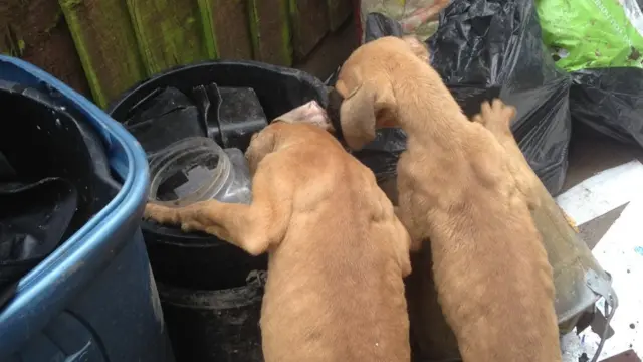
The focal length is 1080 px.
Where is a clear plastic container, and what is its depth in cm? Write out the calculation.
Position in the image: (199, 174)
Endpoints: (150, 173), (249, 174)
Size in the image = sqrt((249 - 150)**2 + (174 - 173)**2) = 99 px
Actual size ~ 12.0 cm
Distance = focal length * actual size / size in the image = 1080 * 12.0 / 99 = 130.9 cm
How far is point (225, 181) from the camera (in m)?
1.272
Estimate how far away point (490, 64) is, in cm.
148.5
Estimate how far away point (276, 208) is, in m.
1.173
